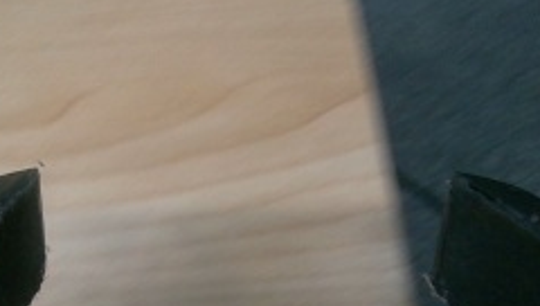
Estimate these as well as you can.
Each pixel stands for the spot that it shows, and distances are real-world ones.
(1) How far is the spot at (41,140) away from the spot at (111,79)?
Solution: 32 mm
(2) does the camera sit more than 200 mm from the spot at (178,289)
Solution: no
(3) How long would a straight line from the spot at (142,57) to the spot at (336,282) be?
Solution: 101 mm
